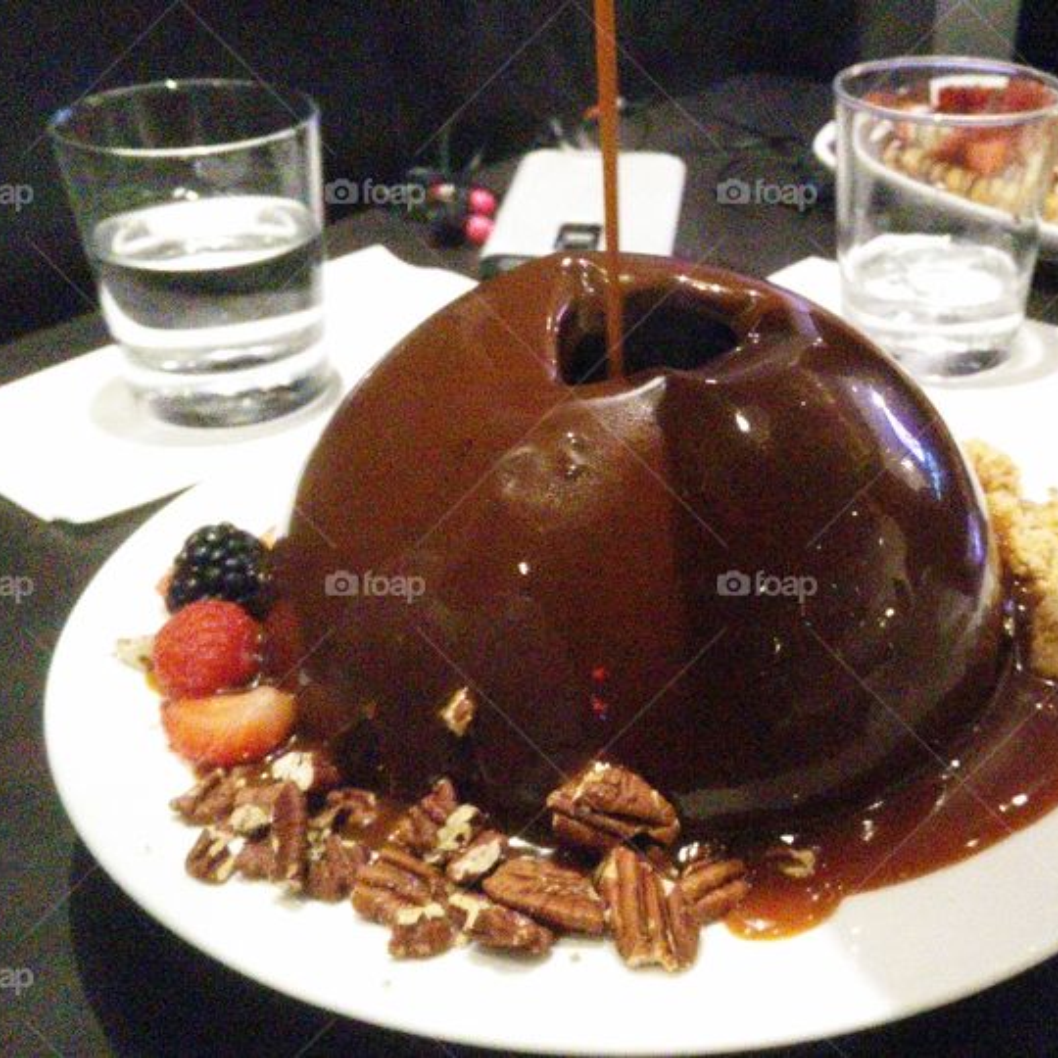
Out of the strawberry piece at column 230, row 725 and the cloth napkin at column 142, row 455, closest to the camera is the strawberry piece.
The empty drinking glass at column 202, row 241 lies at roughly 497 millimeters from the camera.
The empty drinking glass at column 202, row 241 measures 71 millimeters across.
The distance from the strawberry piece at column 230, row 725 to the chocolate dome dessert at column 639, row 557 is 96 millimeters.
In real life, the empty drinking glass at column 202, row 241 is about 109 millimeters long.
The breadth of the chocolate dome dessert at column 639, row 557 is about 145 millimeters.
